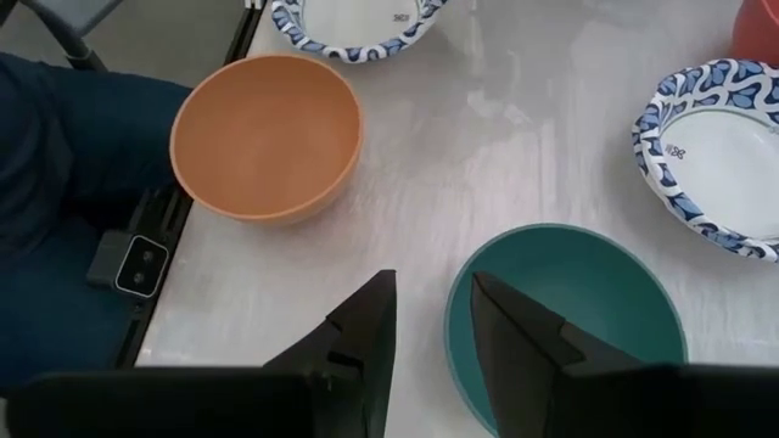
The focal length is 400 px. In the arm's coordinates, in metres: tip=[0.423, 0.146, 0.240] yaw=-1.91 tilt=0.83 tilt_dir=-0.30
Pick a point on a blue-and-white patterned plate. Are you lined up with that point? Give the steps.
Blue-and-white patterned plate: at (707, 125)
Spot straight below the gripper: (418, 373)
Offset right in the image ≈ 0.283 m
Offset up in the image ≈ 0.222 m
Image right, in the arm's axes = (cos(yaw), sin(yaw)) = (cos(-1.91), sin(-1.91)) = (-0.333, -0.943)
Image up, in the arm's axes = (-sin(yaw), cos(yaw)) = (0.943, -0.333)
Move = offset right × image right + offset up × image up = 0.283 × (-0.333, -0.943) + 0.222 × (0.943, -0.333) = (0.115, -0.341) m
Goal = tip + move = (0.423, 0.146) + (0.115, -0.341) = (0.538, -0.195) m
Length of the move = √(0.115² + (-0.341)²) = 0.360 m
Lined up (within 0.02 m)? 0.360 ≥ 0.02, so no
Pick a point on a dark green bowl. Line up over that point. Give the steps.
Dark green bowl: at (575, 271)
Spot straight below the gripper: (418, 373)
Offset right in the image ≈ 0.121 m
Offset up in the image ≈ 0.070 m
Image right, in the arm's axes = (cos(yaw), sin(yaw)) = (cos(-1.91), sin(-1.91)) = (-0.333, -0.943)
Image up, in the arm's axes = (-sin(yaw), cos(yaw)) = (0.943, -0.333)
Move = offset right × image right + offset up × image up = 0.121 × (-0.333, -0.943) + 0.070 × (0.943, -0.333) = (0.026, -0.137) m
Goal = tip + move = (0.423, 0.146) + (0.026, -0.137) = (0.449, 0.009) m
Length of the move = √(0.026² + (-0.137)²) = 0.139 m
Lined up to begin with (within 0.02 m)? 0.139 ≥ 0.02, so no
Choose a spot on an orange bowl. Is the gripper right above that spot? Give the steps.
Orange bowl: at (265, 138)
Spot straight below the gripper: (418, 373)
Offset right in the image ≈ -0.139 m
Offset up in the image ≈ 0.203 m
Image right, in the arm's axes = (cos(yaw), sin(yaw)) = (cos(-1.91), sin(-1.91)) = (-0.333, -0.943)
Image up, in the arm's axes = (-sin(yaw), cos(yaw)) = (0.943, -0.333)
Move = offset right × image right + offset up × image up = -0.139 × (-0.333, -0.943) + 0.203 × (0.943, -0.333) = (0.238, 0.063) m
Goal = tip + move = (0.423, 0.146) + (0.238, 0.063) = (0.661, 0.209) m
Length of the move = √(0.238² + 0.063²) = 0.246 m
Lined up (within 0.02 m)? 0.246 ≥ 0.02, so no
